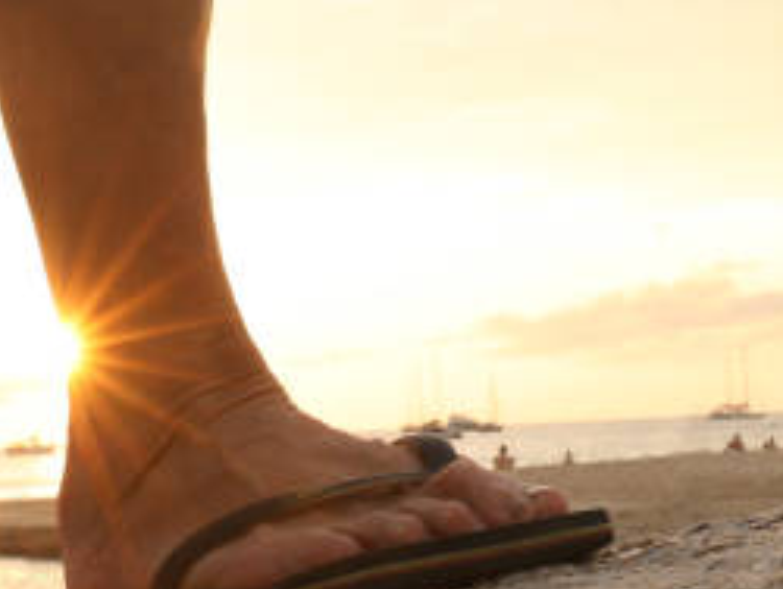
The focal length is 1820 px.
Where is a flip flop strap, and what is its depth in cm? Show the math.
Position in the image: (289, 509)
Opposite edges: (151, 581), (449, 446)
Apparent size = √((449 − 151)² + (581 − 446)²) = 327 px
Real size ≈ 15.6 cm
Depth = focal length × real size ÷ apparent size = 1820 × 15.6 ÷ 327 = 86.8 cm
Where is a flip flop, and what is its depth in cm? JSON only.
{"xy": [342, 574], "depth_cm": 84.0}
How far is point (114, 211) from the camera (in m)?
0.903
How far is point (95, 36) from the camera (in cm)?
87.8
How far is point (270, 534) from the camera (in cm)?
86.0
